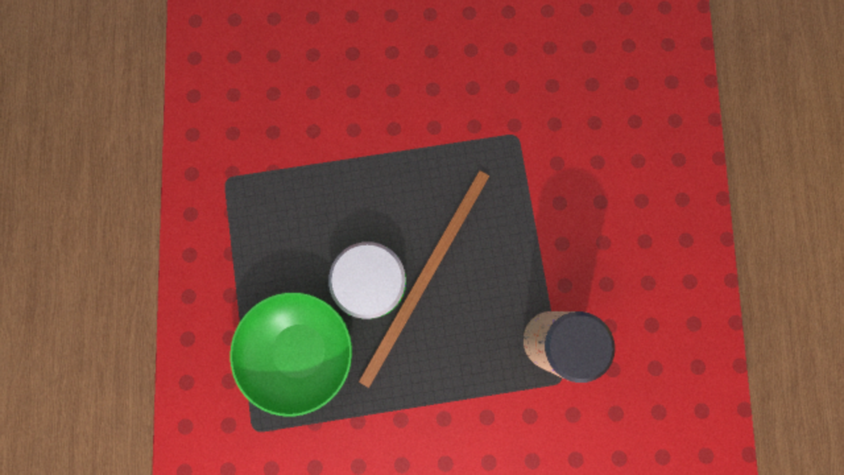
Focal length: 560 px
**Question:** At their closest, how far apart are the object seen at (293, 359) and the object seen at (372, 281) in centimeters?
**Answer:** 0.6 cm

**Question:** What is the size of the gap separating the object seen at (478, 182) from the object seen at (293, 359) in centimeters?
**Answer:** 2.3 cm

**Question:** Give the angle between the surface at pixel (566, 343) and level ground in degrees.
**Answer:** 0°

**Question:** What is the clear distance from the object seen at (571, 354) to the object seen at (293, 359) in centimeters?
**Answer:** 19.1 cm

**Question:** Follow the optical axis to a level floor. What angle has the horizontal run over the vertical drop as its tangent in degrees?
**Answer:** 8°

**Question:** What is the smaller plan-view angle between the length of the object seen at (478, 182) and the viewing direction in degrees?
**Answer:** 30°

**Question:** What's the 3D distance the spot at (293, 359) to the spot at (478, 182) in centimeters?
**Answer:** 29.5 cm

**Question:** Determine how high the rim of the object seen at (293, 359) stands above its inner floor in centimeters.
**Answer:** 3.8 cm

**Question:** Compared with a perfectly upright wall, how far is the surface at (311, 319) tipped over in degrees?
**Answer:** 65°

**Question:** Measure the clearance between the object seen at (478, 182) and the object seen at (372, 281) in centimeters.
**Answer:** 0.5 cm

